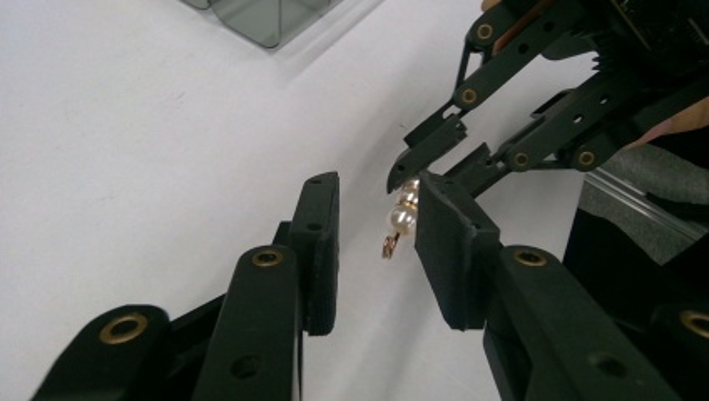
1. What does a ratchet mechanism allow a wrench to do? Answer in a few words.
Turn a fastener in one direction only
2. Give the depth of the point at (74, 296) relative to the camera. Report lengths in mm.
around 156mm
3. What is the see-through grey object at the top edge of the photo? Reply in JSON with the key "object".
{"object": "a clear plastic container"}
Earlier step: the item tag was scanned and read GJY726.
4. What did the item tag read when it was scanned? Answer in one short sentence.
The item tag read GJY726.
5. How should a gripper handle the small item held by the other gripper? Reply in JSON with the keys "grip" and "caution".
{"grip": "close gently on the item and hold it steady before the other gripper lets go", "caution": "avoid squeezing hard, which could scratch or crack it"}
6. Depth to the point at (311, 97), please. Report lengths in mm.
around 239mm
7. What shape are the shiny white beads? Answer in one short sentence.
The beads are round.
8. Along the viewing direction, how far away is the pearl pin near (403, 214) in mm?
around 137mm
